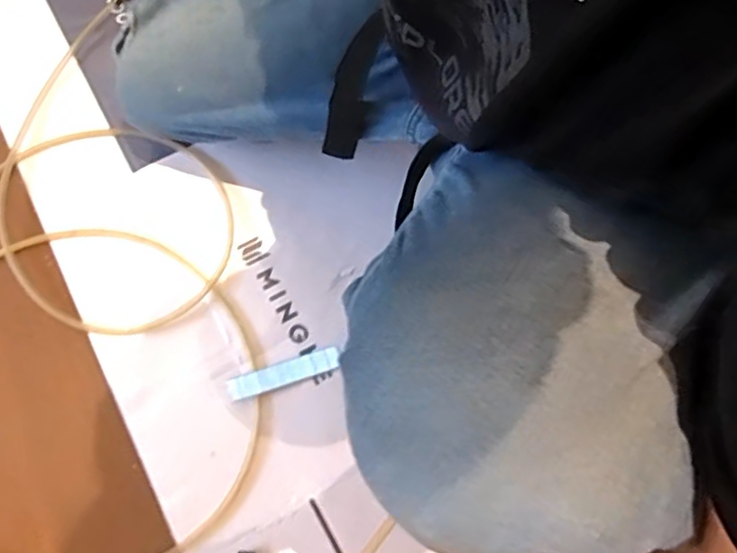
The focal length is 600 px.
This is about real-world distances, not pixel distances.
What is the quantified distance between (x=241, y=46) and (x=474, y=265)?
39.5 centimetres

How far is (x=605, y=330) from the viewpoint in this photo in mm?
241

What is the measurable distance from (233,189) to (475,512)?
53.9cm

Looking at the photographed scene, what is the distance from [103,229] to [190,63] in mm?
240

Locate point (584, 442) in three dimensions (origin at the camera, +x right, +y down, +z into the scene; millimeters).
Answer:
(74, 57, 233)

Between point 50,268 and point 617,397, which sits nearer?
point 617,397

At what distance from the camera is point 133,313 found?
0.651 metres

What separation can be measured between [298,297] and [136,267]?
19.1 centimetres

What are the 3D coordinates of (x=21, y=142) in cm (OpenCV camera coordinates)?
(-44.2, -16.8, 69.6)

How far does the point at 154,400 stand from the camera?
2.075 ft

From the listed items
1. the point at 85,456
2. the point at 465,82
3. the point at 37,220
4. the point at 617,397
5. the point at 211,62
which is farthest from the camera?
the point at 37,220

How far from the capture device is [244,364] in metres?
0.664

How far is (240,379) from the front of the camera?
25.39 inches

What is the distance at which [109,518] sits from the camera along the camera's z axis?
599mm

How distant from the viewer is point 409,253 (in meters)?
0.286

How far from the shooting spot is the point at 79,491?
1.968ft

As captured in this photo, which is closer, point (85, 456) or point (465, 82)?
point (465, 82)

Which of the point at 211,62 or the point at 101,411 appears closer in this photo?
the point at 211,62

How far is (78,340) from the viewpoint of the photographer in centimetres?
64.7

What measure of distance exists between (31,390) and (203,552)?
0.247 m

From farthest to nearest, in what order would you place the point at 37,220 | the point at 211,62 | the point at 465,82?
1. the point at 37,220
2. the point at 211,62
3. the point at 465,82

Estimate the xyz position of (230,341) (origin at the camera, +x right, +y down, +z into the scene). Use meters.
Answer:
(-0.155, 0.072, 0.666)

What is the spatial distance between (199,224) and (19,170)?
0.237 m
